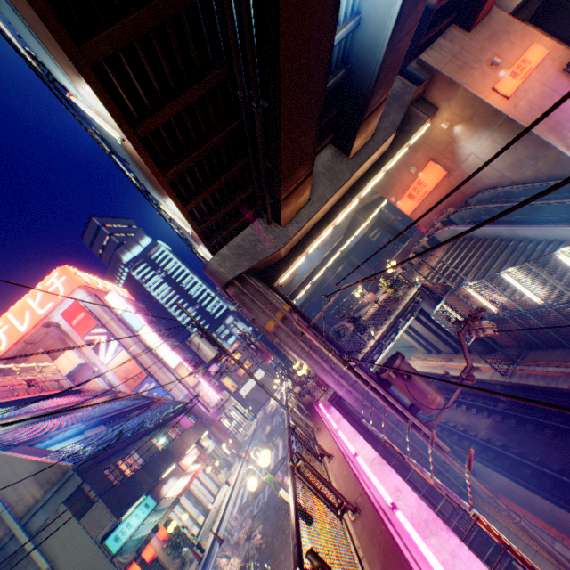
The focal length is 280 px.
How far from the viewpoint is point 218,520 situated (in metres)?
16.6

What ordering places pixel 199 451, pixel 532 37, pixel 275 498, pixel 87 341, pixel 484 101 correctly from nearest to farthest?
pixel 275 498 → pixel 484 101 → pixel 532 37 → pixel 199 451 → pixel 87 341

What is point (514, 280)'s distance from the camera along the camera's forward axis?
40.3 ft

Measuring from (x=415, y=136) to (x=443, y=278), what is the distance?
372 inches

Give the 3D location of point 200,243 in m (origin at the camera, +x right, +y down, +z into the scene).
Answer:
(-3.92, -1.93, 13.27)

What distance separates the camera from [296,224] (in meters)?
14.5

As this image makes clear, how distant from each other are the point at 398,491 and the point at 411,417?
2.69 m

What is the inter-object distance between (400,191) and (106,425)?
103ft

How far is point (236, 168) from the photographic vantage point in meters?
10.2

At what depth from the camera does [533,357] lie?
14.6 metres

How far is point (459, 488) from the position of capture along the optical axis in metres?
12.0

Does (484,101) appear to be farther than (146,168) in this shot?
Yes

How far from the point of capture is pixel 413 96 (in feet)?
57.3

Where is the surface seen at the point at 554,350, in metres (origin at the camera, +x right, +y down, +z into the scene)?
(13.03, 3.17, 13.79)

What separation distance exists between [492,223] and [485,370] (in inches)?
365

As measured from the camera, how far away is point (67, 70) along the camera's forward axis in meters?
5.45

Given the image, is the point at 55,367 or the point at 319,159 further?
the point at 55,367

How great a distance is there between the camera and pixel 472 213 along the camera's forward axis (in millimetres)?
19000

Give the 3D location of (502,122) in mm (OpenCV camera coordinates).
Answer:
(12261, -9152, 16047)

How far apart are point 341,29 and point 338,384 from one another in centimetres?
1375

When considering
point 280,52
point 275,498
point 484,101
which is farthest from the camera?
point 484,101

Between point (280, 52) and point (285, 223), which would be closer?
point (280, 52)

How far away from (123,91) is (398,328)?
60.9 ft
